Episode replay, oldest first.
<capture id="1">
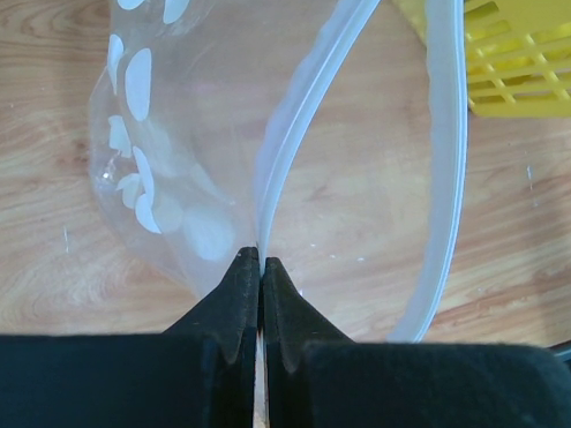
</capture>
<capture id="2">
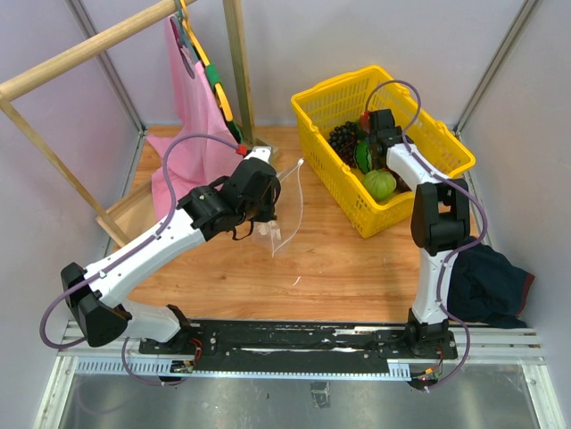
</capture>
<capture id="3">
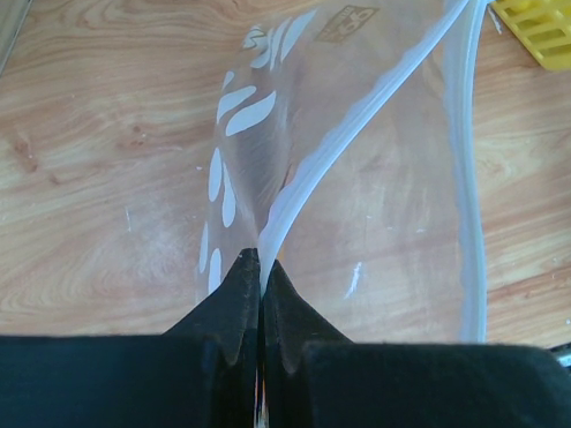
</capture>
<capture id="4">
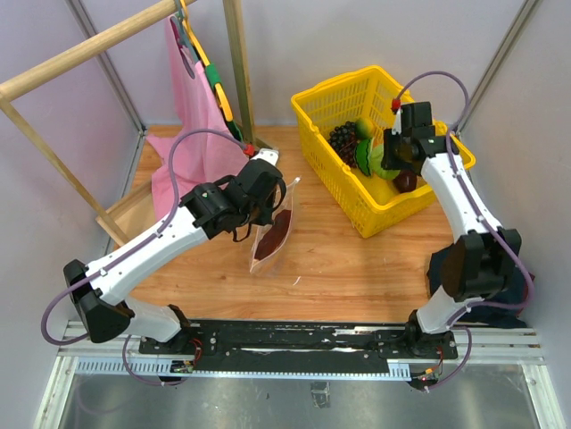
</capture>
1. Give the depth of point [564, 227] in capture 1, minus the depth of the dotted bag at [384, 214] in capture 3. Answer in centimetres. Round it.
7
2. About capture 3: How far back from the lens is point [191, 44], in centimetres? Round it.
35
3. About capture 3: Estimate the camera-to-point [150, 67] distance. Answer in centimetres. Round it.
35
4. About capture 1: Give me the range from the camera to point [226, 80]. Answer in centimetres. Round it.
36
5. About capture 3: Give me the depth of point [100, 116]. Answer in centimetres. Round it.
35
